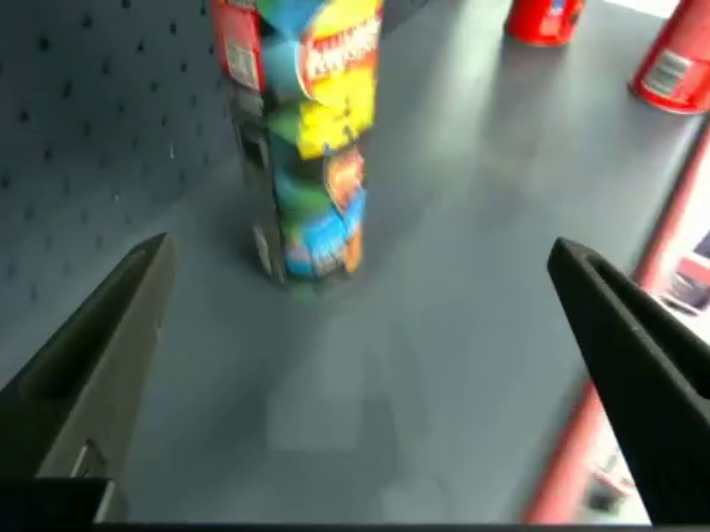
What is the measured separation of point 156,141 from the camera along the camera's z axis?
304 mm

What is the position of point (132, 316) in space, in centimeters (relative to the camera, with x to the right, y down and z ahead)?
(-4.6, 1.1, 9.6)

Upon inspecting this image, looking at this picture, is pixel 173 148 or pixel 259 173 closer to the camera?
pixel 259 173

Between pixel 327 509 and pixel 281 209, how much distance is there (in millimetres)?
147

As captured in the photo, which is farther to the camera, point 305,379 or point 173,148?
point 173,148

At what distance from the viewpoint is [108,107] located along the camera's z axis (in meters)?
0.268

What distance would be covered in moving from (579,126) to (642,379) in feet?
1.205

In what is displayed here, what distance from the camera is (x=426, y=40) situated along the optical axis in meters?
0.493

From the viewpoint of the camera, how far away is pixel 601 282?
0.351ft

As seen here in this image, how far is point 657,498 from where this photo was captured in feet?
0.281

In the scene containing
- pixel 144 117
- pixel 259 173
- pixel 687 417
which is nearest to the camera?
pixel 687 417

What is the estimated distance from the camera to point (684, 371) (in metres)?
0.089

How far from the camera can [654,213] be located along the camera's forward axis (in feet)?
1.127

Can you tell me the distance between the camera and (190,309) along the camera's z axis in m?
0.290

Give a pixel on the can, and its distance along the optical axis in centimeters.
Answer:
(308,133), 20.3 centimeters

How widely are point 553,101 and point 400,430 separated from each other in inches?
12.88

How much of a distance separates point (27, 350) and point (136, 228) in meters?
0.102

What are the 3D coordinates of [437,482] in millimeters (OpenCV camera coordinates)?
(39, 106, 233)
